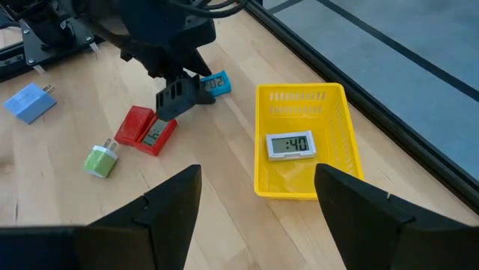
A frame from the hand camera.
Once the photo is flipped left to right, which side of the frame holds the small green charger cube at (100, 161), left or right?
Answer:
Right
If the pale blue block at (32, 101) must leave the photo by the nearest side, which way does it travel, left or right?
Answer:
Left
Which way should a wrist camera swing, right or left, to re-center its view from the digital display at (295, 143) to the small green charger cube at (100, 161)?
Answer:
Left
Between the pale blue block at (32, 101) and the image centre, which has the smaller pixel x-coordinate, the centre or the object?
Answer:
The object
